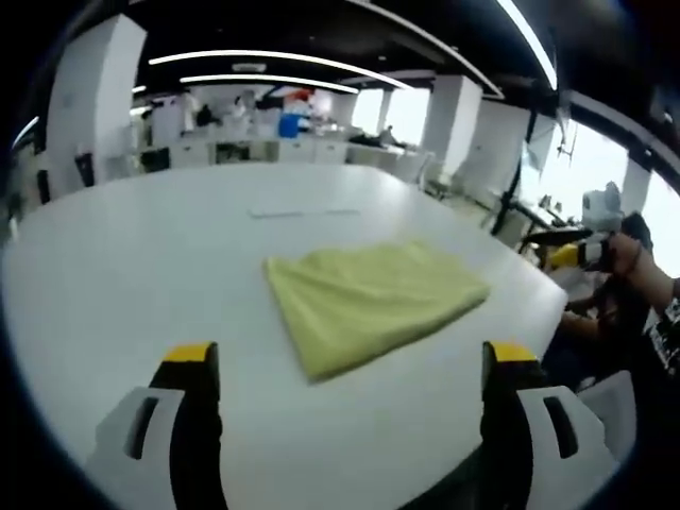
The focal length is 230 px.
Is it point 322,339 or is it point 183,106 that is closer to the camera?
point 322,339

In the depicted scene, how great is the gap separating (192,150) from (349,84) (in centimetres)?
602.0

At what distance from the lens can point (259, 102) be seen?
5.029 metres

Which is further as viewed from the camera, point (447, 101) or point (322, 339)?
point (447, 101)

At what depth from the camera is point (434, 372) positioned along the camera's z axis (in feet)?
0.763

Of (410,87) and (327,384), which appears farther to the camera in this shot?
(410,87)

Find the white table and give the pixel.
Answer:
(138, 266)

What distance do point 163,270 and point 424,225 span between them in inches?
25.31

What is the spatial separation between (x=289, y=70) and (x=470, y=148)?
542.6 cm

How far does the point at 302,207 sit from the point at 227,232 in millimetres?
220

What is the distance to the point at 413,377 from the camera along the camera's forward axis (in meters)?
0.225

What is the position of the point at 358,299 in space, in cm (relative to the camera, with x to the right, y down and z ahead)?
(1.4, 7.1, 32.2)

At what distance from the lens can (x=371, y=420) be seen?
17.6 cm

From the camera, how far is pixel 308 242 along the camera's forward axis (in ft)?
1.437

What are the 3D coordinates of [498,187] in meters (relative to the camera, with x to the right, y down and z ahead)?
(3.091, -1.290, 3.792)

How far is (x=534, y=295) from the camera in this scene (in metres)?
0.410

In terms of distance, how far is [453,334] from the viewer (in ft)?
0.955

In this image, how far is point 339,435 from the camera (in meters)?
0.158

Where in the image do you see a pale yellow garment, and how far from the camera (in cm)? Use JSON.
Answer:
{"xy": [372, 303], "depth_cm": 32.2}
